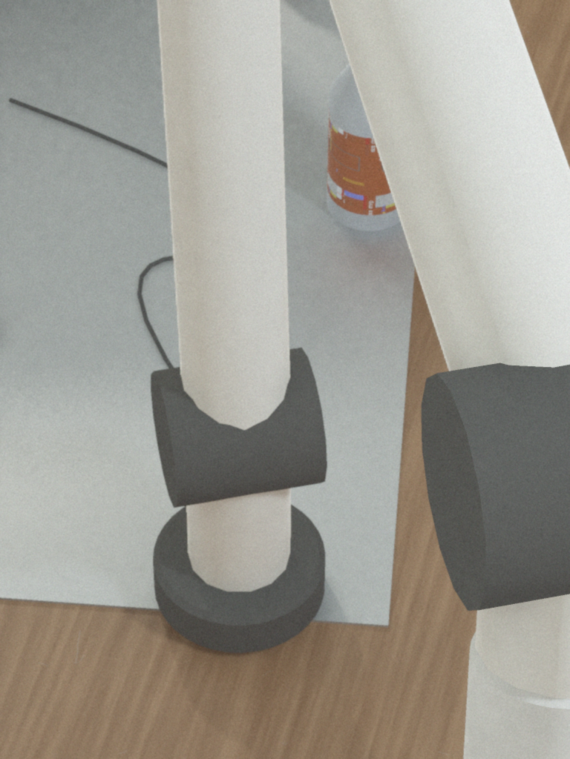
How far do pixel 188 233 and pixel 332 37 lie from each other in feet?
2.038

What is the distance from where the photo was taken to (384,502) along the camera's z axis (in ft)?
5.326

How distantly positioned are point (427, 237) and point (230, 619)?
0.681 m

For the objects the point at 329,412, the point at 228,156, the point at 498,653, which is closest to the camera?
the point at 498,653

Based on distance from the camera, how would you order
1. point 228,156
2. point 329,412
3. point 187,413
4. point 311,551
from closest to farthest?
point 228,156, point 187,413, point 311,551, point 329,412

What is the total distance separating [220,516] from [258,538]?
30 millimetres

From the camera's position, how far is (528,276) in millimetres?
844

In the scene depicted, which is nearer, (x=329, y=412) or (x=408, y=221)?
(x=408, y=221)

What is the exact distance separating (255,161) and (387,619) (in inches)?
14.30

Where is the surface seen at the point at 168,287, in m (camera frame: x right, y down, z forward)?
(-0.080, -0.063, 1.754)

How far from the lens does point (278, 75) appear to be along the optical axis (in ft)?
4.284

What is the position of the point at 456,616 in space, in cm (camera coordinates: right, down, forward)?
(10.5, 14.5, 156.4)

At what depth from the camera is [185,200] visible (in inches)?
52.61

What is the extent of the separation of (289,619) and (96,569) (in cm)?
13.4

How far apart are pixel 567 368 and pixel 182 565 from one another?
2.432 ft

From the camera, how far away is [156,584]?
1546 millimetres

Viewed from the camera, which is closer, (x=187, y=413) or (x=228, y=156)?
(x=228, y=156)

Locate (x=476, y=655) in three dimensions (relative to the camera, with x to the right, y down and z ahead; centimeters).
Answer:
(6.6, 9.5, 87.7)

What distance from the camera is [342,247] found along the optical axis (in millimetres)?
1782

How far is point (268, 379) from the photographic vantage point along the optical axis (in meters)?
1.413

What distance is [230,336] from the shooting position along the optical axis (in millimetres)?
1386

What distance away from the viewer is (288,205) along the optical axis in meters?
1.810

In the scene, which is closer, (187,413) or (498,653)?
(498,653)
